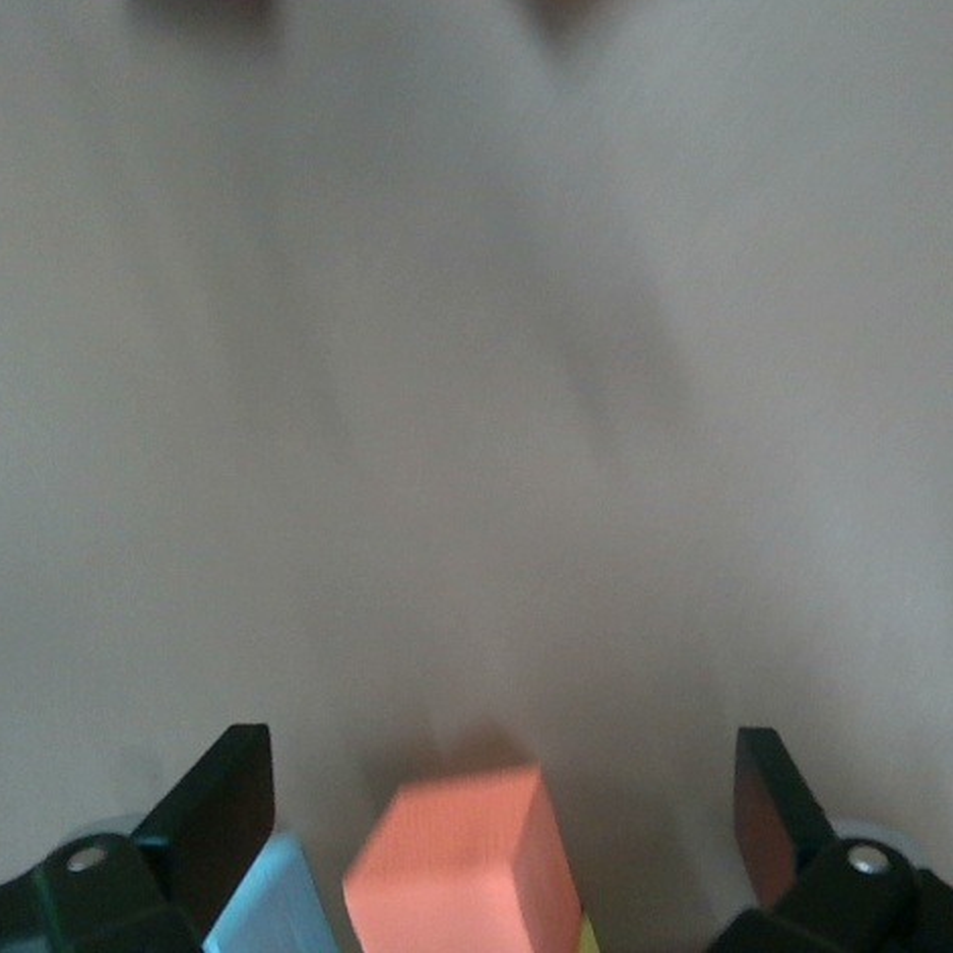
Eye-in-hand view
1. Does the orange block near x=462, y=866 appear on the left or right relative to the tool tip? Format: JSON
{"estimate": "left"}
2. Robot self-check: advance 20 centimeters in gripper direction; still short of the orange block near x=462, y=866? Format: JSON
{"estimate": false}
